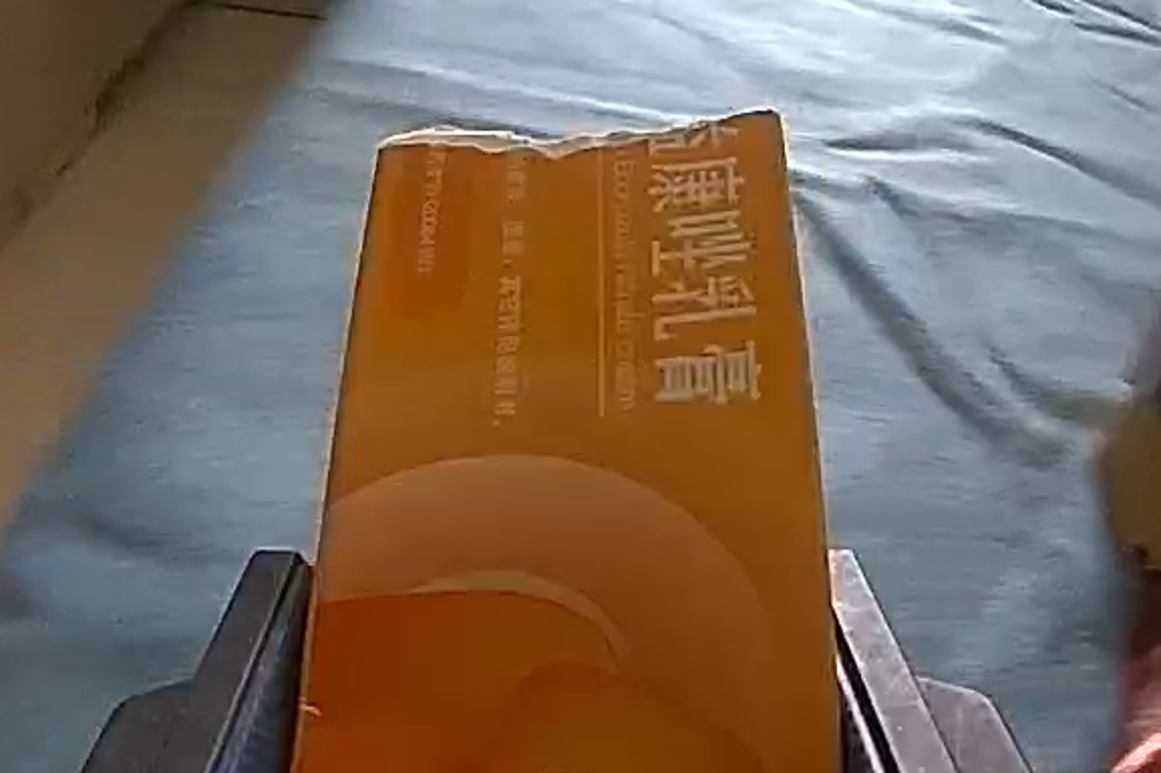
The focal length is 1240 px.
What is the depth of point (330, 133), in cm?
33.7
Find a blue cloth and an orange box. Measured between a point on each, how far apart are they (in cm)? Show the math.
Blue cloth: pixel (992, 190), depth ≈ 36.2 cm
Orange box: pixel (568, 735), depth ≈ 9.4 cm
Gap in the image plane ≈ 14.6 cm
Depth gap = 36.2 - 9.4 = 26.8 cm
Total distance = sqrt(gap in the image plane^2 + depth gap^2) = sqrt(14.6^2 + 26.8^2) = 30.5 cm
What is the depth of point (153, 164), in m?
1.501
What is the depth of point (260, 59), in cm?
172.6
